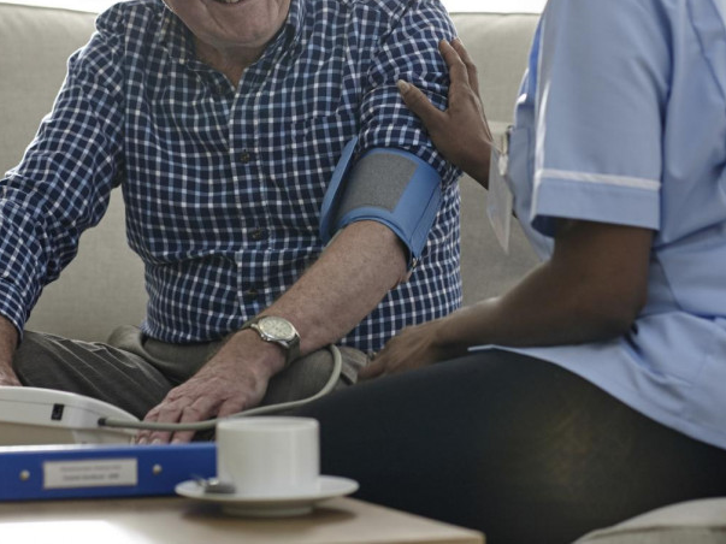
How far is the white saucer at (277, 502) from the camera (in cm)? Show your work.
Opposite edges: (176, 493), (358, 488)
Actual size: about 18.7 cm
Size in pixels = sqrt((358 - 176)^2 + (493 - 488)^2) = 182 px
Focal length: about 4040 px
Distance from the camera = focal length * actual size / size in pixels = 4040 * 18.7 / 182 = 415.1 cm
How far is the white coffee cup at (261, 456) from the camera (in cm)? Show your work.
Opposite edges: (216, 456), (320, 456)
Actual size: about 10.6 cm
Size in pixels = 320 - 216 = 104 px
Distance from the camera = focal length * actual size / size in pixels = 4040 * 10.6 / 104 = 411.8 cm
